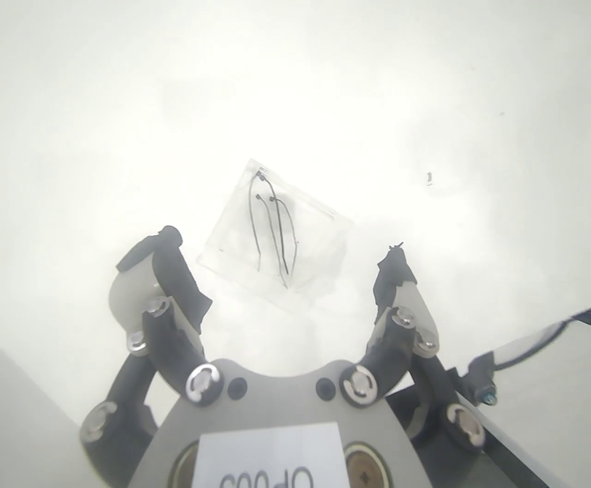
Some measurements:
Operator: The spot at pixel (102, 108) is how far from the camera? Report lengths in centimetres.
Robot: 18.0
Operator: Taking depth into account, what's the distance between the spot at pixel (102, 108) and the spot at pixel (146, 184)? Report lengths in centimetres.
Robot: 7.0
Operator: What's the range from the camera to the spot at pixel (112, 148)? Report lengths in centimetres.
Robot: 18.7
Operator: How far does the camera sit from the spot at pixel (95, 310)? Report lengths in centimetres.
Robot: 22.2
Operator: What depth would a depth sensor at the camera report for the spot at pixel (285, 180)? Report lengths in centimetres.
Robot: 19.4
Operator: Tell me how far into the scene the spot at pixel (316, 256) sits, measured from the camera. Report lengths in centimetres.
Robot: 21.0
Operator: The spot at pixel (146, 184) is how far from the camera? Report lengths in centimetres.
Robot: 19.4
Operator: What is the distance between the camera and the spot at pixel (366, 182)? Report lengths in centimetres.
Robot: 19.4
